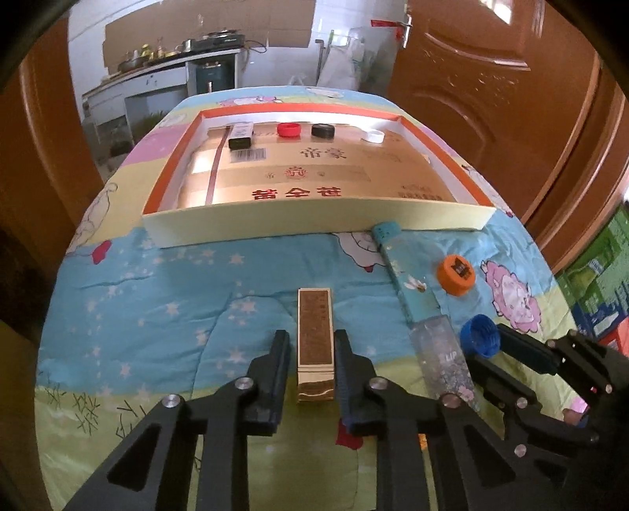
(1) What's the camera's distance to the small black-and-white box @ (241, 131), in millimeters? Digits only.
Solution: 234
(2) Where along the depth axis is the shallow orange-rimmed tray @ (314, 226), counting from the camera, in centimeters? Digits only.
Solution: 16.7
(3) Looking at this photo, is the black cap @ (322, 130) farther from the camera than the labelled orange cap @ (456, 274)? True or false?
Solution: True.
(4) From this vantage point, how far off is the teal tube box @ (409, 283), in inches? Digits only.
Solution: 5.7
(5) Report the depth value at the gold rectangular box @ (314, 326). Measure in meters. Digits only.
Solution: 0.116
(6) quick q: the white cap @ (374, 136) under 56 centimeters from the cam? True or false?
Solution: True.
